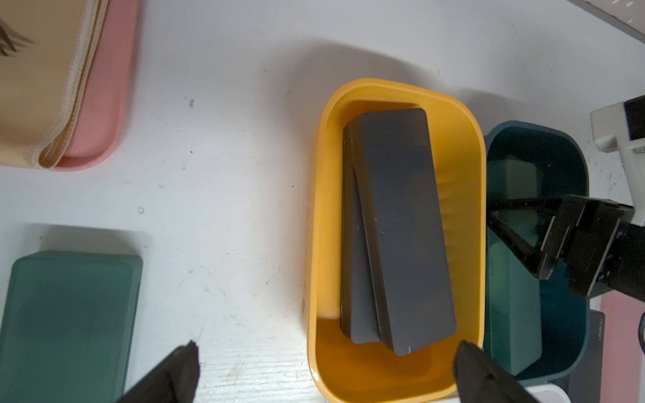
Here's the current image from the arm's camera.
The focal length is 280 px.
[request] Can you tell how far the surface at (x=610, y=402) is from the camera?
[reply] 0.393 m
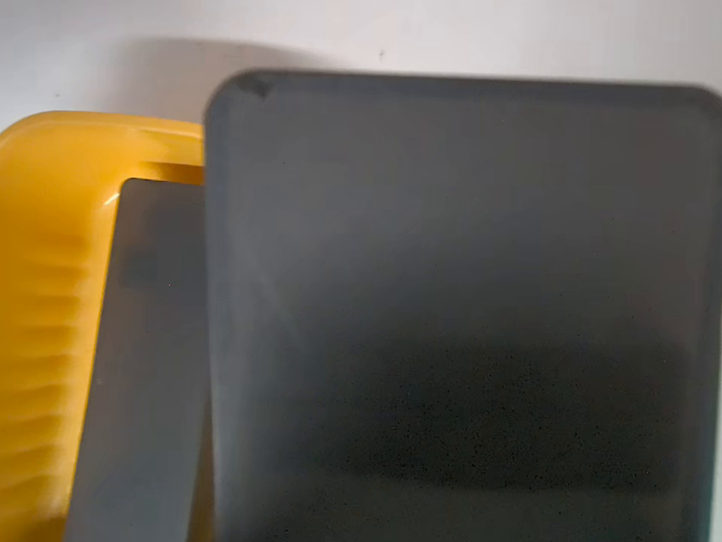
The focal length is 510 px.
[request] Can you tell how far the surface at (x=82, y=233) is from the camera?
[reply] 0.294 m
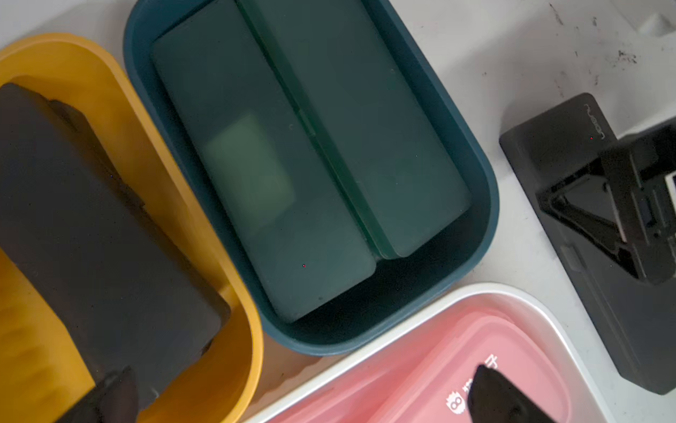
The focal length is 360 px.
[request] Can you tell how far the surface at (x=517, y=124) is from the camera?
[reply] 0.303 m
